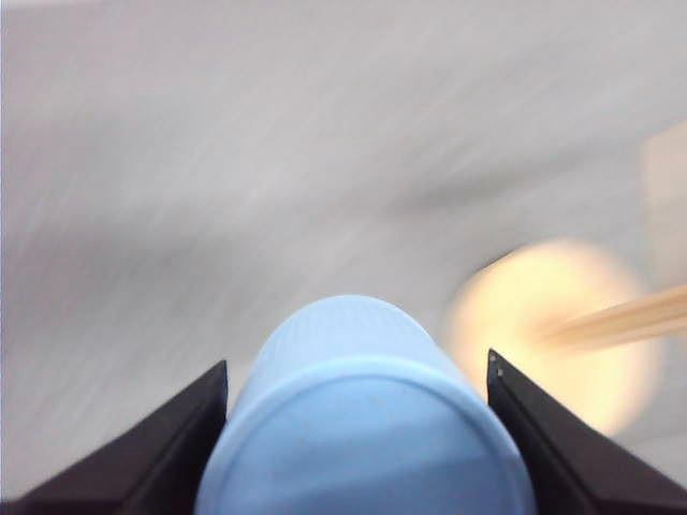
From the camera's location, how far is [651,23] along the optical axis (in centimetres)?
51.3

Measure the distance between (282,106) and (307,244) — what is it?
12.4 cm

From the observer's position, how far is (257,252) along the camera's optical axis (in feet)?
1.212

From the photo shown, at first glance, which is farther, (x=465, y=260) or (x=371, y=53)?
(x=371, y=53)

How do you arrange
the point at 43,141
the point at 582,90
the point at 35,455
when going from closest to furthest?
the point at 35,455 → the point at 43,141 → the point at 582,90

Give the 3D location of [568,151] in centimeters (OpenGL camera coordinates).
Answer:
(19.3, 9.6, -44.8)

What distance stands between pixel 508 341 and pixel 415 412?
0.310 m

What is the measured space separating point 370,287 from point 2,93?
318 mm

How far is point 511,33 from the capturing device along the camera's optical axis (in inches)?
18.80

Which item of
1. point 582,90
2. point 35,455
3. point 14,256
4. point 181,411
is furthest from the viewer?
point 582,90

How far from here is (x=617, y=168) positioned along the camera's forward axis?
451 mm

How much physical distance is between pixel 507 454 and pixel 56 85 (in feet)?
1.414

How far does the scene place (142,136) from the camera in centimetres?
38.2

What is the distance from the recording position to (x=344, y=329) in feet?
0.611

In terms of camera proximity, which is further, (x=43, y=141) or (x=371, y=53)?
(x=371, y=53)

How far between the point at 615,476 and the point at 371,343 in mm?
112

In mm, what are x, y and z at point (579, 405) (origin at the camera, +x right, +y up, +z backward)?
(166, -111, -367)

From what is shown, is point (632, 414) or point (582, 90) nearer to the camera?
point (632, 414)

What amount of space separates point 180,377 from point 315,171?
0.612ft

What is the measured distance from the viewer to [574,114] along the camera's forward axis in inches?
18.20

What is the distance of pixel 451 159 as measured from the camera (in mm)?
425

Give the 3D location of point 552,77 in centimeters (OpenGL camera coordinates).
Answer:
(18.7, 17.2, -47.1)

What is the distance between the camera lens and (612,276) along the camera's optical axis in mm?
416
